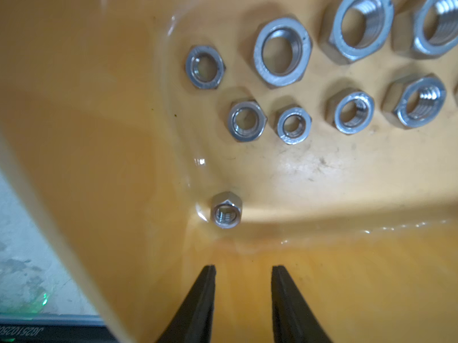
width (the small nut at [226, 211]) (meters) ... 0.020
